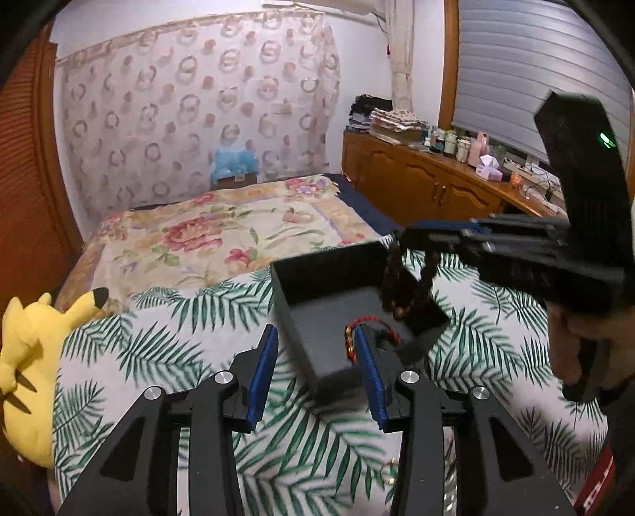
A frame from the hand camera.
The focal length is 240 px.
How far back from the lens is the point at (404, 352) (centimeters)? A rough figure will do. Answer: Roughly 18cm.
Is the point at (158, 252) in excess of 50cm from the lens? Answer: Yes.
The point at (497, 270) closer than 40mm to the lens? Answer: No.
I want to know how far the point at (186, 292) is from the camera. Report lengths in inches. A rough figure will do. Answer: Roughly 23in.
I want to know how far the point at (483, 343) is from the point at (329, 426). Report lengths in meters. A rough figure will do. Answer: Roughly 0.20m.
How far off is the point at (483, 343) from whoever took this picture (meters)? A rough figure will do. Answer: Roughly 0.23m.
